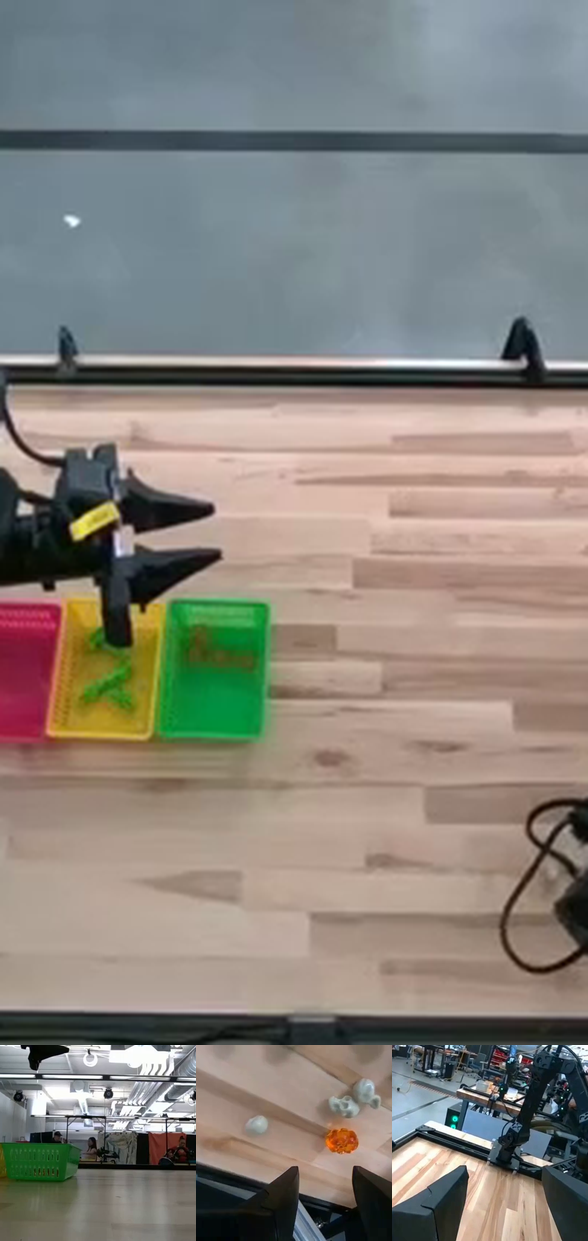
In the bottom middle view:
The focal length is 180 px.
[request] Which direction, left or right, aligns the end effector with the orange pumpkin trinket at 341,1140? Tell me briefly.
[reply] Right, as far as I can tell.
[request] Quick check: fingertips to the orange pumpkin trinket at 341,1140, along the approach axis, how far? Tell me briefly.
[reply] I'd say 19 mm.
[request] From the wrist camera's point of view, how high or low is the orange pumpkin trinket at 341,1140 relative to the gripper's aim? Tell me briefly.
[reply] Moving 14 mm up aligns it.
